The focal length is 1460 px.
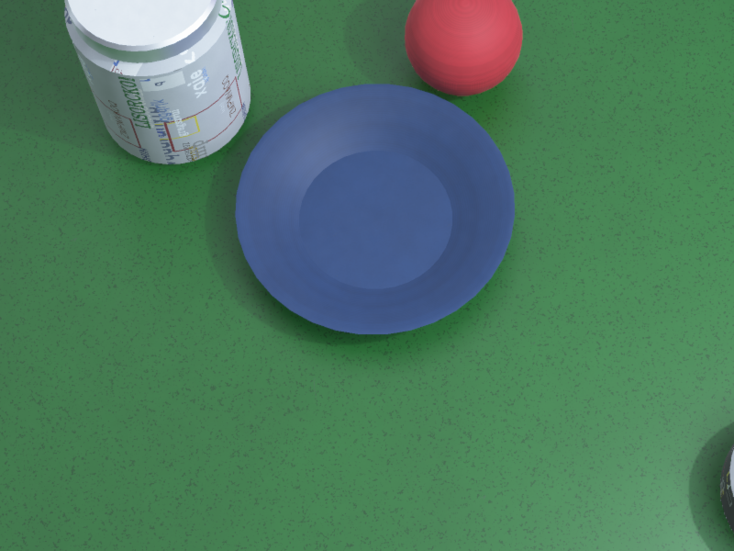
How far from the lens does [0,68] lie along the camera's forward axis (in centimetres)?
87.0

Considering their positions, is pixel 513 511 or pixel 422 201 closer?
pixel 513 511

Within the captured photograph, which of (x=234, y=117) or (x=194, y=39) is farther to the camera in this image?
(x=234, y=117)

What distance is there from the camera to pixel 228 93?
80.1 centimetres

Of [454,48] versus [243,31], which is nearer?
[454,48]

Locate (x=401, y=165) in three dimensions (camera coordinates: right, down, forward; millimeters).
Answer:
(20, -62, 830)

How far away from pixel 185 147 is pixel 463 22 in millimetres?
169

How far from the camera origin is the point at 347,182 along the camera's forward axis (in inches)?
32.57

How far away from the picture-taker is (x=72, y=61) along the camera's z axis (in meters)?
0.87

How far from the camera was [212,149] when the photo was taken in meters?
0.83

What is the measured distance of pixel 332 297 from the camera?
0.79 metres

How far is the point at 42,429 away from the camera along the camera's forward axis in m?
0.78

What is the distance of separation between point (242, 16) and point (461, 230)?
0.19 m

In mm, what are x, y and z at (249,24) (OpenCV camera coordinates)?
(-71, -150, 877)

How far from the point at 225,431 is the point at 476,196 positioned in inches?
7.44

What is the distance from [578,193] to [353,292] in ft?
0.46

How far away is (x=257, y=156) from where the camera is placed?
81.7 cm
